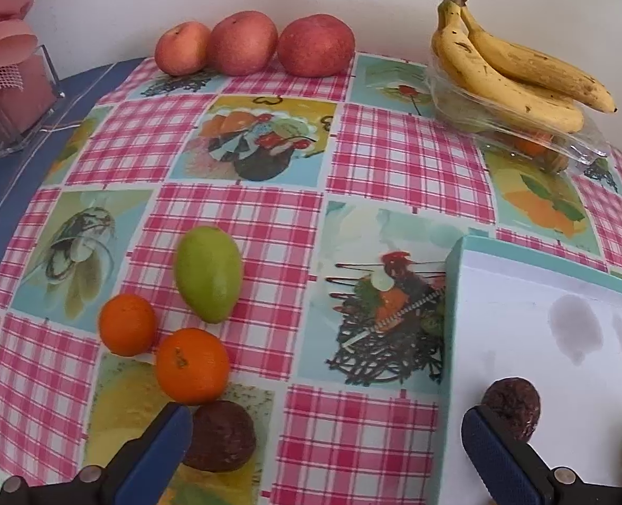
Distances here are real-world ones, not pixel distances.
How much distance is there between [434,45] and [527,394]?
293mm

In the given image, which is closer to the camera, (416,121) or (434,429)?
(434,429)

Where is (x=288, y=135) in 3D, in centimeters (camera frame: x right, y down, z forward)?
(-1.8, -9.5, 25.0)

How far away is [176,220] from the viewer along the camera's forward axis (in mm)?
213

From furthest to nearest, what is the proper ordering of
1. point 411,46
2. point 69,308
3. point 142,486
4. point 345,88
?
point 411,46
point 345,88
point 69,308
point 142,486

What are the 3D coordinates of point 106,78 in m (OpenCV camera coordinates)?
(-0.291, -0.267, 0.353)

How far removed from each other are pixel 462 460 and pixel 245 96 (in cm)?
33.6

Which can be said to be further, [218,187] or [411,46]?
[411,46]

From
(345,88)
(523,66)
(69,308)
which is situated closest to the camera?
(69,308)

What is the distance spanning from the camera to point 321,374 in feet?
0.532

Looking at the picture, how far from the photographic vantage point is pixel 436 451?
0.413ft

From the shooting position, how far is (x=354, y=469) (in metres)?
0.136

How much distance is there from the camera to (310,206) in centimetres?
21.3

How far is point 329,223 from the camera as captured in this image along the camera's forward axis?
8.17 inches

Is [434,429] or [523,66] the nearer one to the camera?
[434,429]

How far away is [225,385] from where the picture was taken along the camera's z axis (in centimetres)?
14.5

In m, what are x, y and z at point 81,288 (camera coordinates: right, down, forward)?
(-0.163, 0.018, 0.188)

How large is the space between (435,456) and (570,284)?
0.516 ft

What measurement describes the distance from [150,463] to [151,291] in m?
0.137

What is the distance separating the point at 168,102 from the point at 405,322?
0.302 metres

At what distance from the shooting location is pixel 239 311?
0.592 ft

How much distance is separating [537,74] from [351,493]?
0.359m

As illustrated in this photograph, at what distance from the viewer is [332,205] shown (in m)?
0.214
